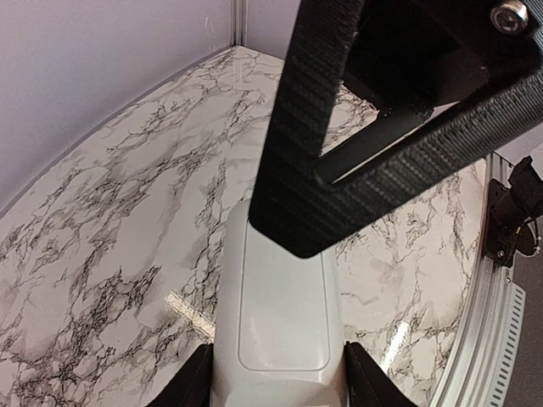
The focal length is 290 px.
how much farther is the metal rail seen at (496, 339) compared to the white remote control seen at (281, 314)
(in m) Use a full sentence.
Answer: The camera's distance to the metal rail seen at (496, 339) is greater than its distance to the white remote control seen at (281, 314) by 0.220 m.
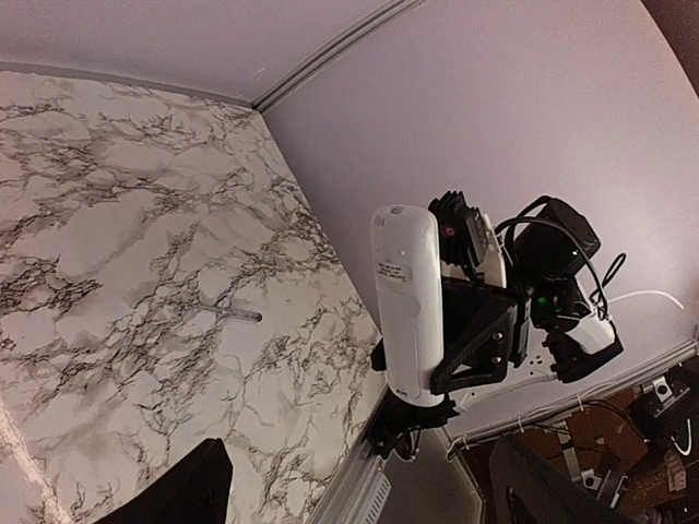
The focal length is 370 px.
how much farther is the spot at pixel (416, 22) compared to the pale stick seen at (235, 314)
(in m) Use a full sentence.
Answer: The camera's distance to the spot at pixel (416, 22) is greater than its distance to the pale stick seen at (235, 314) by 0.219 m.
